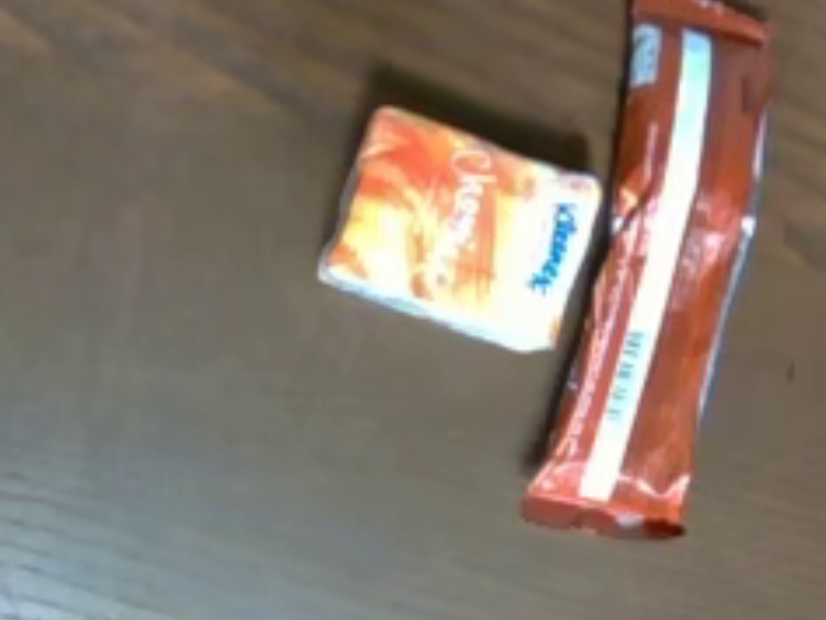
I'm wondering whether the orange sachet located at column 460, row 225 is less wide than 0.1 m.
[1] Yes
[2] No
1
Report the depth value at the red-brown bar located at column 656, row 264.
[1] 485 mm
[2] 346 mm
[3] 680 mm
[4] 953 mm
2
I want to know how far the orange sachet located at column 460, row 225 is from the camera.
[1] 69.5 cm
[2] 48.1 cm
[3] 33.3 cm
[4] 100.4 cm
3
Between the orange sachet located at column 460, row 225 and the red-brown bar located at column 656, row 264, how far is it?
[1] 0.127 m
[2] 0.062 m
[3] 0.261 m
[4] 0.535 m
2
